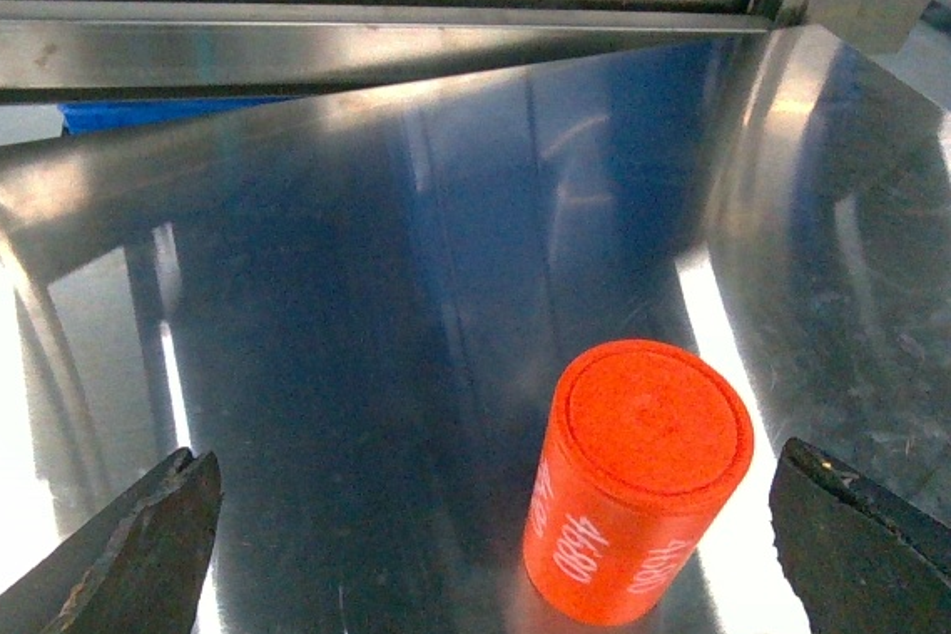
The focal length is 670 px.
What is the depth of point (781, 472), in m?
0.099
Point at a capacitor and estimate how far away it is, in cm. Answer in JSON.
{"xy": [637, 482], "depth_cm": 15.1}
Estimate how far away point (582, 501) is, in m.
0.161
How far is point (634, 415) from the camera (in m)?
0.163
